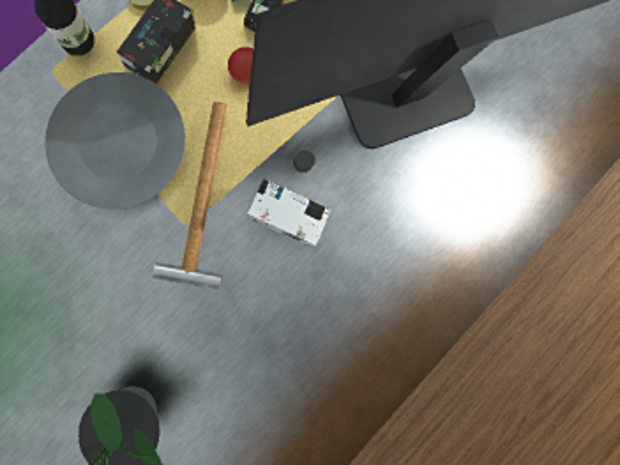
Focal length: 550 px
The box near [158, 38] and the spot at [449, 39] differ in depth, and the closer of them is the spot at [449, 39].
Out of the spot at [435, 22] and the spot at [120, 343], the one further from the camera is the spot at [120, 343].
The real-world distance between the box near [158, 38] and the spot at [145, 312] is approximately 45 cm.
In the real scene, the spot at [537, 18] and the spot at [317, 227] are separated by 44 cm, point to point.
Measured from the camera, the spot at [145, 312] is 91 cm away.
